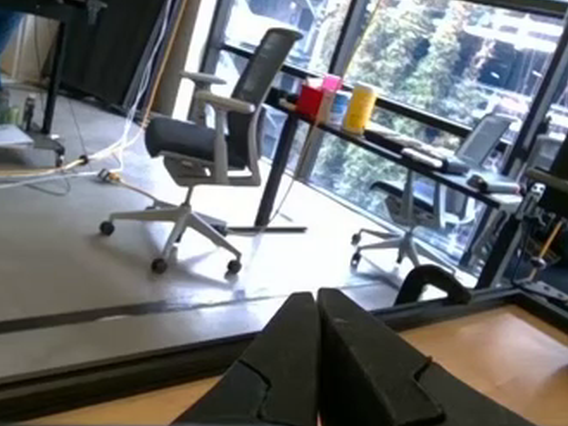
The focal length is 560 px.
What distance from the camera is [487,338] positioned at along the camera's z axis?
0.625 metres

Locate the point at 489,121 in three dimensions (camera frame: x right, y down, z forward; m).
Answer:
(1.094, -0.489, 3.059)

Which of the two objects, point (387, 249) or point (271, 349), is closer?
point (271, 349)

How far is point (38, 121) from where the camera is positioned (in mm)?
3383

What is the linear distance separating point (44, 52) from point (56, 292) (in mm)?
2325

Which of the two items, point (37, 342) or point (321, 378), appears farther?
point (37, 342)

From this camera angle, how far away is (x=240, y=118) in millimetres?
2384

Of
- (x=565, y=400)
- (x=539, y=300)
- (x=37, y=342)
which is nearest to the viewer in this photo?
(x=565, y=400)

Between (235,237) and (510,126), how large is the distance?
1.736 metres

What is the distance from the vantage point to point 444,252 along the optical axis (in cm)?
345.8

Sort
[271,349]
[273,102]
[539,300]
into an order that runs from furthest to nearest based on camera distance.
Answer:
1. [273,102]
2. [539,300]
3. [271,349]

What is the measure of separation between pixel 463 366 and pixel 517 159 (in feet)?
9.989

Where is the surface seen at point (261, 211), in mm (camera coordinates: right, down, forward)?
(-131, -8, 3135)

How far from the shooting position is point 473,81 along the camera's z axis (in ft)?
11.424

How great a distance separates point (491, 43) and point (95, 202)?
2.477 metres

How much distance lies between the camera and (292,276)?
270.8cm

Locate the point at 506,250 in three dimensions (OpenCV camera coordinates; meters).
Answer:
(0.885, 0.153, 2.274)

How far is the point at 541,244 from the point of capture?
2335 mm

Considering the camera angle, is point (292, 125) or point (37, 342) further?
point (292, 125)

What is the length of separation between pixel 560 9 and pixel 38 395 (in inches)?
139.30

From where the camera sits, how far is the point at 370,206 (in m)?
3.737

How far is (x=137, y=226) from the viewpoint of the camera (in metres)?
2.668

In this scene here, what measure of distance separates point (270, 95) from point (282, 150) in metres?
0.405
